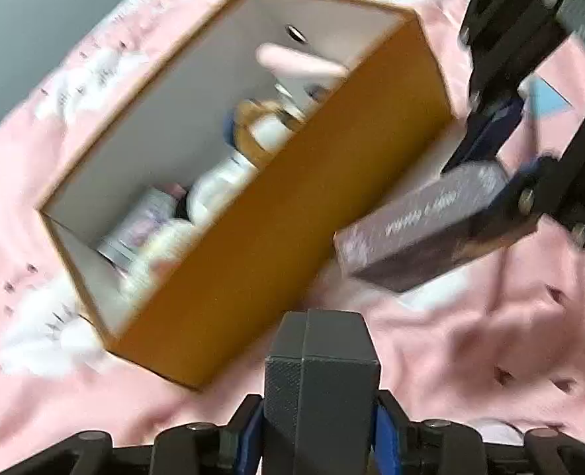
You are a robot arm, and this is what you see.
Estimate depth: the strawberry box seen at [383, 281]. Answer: No strawberry box in view
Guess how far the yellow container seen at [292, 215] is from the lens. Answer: About 0.322 m
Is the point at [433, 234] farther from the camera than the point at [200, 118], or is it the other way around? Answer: The point at [200, 118]
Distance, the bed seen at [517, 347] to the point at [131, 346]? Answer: About 0.242 m
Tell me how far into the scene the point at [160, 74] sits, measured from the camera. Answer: About 0.431 m
